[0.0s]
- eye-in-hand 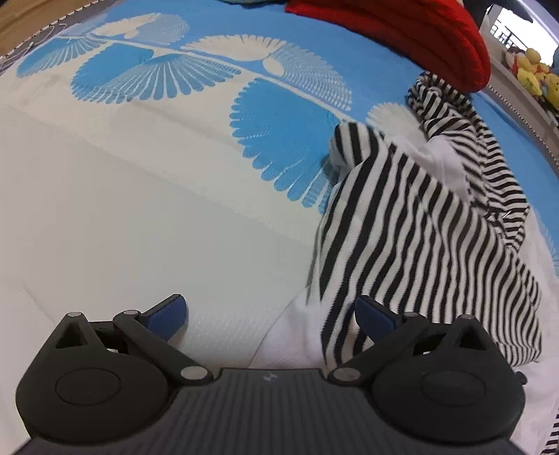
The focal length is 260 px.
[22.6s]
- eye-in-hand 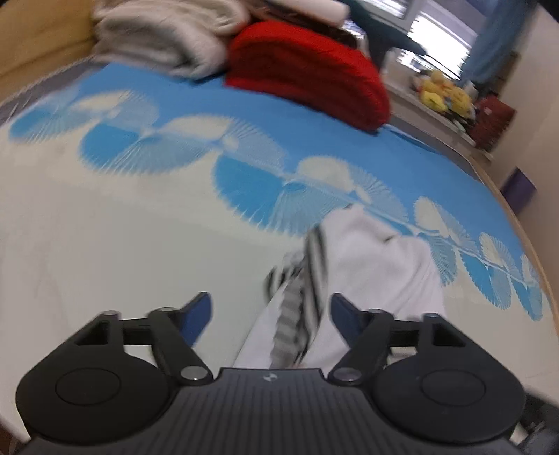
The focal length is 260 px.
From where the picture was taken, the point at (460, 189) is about 32.6 inches away.
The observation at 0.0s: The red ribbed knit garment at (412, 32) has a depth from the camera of 16.2 inches.
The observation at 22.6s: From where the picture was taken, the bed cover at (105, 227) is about 12.0 inches away.
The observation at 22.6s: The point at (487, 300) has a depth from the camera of 17.5 inches.
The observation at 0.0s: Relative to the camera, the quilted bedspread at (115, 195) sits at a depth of 7.4 inches.
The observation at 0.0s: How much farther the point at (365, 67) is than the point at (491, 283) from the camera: 7.4 inches.
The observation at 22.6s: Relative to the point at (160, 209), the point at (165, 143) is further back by 4.0 inches.
